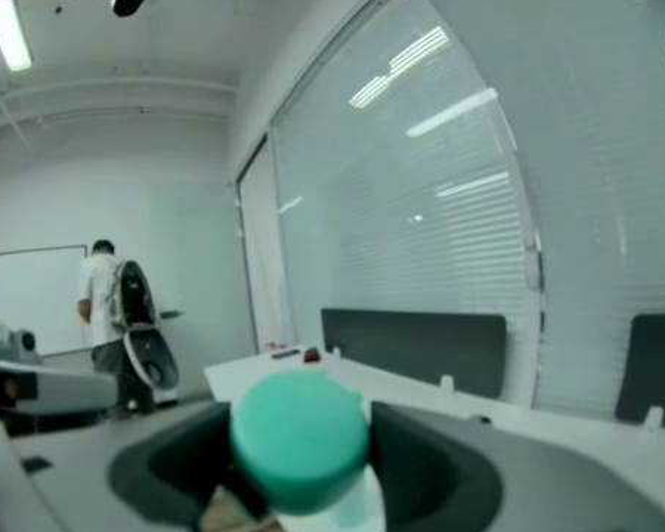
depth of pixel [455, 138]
~61 centimeters
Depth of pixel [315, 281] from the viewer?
~121 centimeters
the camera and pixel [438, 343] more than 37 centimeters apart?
yes
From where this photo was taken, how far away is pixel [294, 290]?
~139 centimeters
